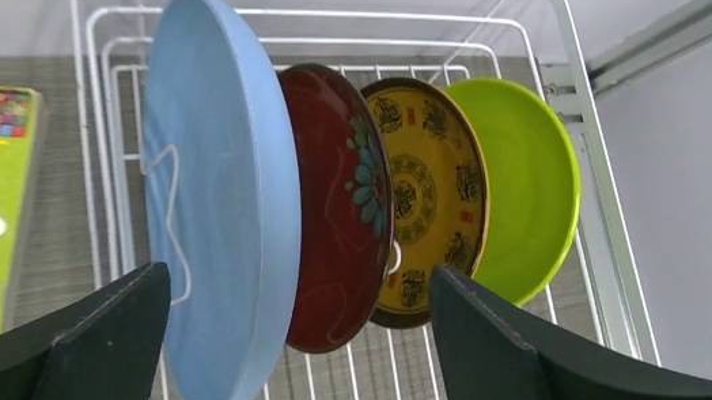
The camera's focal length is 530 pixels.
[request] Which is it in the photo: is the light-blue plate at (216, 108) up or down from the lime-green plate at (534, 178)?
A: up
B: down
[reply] A
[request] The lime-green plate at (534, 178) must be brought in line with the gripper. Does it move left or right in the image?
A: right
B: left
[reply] B
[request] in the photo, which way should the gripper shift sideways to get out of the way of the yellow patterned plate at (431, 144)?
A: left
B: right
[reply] A
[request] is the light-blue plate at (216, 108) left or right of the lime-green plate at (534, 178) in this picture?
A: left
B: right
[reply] A
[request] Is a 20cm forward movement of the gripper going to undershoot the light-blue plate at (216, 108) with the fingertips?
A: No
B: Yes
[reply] A
